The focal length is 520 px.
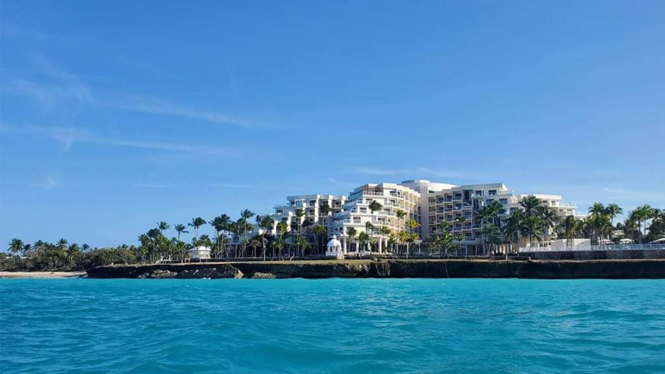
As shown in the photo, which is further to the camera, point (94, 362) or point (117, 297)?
point (117, 297)

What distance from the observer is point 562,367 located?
15828mm

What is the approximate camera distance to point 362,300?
41531 mm

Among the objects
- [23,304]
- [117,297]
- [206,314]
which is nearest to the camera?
[206,314]

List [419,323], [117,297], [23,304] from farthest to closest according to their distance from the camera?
1. [117,297]
2. [23,304]
3. [419,323]

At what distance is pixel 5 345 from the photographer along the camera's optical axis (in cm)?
2020

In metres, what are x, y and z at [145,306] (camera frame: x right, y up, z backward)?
(-13.38, -8.56, -36.88)

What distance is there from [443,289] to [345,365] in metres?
41.4

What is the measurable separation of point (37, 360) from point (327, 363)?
388 inches

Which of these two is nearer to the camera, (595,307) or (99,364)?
(99,364)

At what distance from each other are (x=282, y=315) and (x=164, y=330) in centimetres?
768

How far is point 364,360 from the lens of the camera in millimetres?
17297

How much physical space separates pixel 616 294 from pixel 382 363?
3516 centimetres

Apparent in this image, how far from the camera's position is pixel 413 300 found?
134ft

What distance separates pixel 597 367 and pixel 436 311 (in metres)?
15.5

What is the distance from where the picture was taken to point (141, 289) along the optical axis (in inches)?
2371

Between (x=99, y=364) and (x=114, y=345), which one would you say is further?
(x=114, y=345)

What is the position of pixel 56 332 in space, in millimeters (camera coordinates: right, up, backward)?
(-12853, -6751, -24016)

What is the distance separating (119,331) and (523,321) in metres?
20.0

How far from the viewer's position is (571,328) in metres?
23.8

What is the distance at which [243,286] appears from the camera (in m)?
65.6

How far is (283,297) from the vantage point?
148 feet

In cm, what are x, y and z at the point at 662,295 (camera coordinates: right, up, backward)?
(2727, -895, -4272)
